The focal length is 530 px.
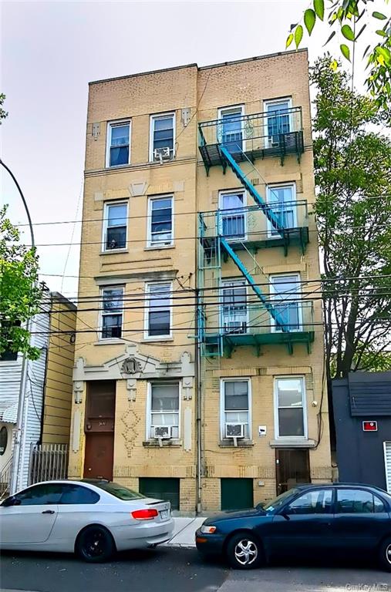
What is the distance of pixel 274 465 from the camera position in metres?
15.2

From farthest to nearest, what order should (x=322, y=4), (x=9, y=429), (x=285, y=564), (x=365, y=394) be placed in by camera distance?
(x=9, y=429)
(x=365, y=394)
(x=285, y=564)
(x=322, y=4)

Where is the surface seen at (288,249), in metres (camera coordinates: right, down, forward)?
(2.95, -1.49, 16.97)

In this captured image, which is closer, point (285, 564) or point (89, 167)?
point (285, 564)

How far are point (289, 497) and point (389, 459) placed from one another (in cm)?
648

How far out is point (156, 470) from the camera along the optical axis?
15.9 m

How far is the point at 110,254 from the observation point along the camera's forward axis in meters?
18.3

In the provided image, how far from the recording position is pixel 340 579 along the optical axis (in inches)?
322

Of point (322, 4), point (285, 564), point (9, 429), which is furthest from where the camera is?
point (9, 429)

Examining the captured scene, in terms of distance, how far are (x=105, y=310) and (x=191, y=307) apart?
114 inches

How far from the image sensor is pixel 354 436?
1487cm

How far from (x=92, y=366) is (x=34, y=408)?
2.52 m

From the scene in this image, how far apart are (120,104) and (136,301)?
779 cm

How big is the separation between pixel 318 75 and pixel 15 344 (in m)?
14.4

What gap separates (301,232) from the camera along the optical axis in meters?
16.3

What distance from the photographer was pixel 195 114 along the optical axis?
18953 mm

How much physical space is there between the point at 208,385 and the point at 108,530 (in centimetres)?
737

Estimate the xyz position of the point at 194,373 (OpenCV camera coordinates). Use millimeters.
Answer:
(-24, 2387, 16391)

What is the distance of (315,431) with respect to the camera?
600 inches

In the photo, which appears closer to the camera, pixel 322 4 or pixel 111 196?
pixel 322 4

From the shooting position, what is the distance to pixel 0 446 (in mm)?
17531

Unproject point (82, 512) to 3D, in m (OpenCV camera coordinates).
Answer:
(-2.02, 3.90, 9.55)
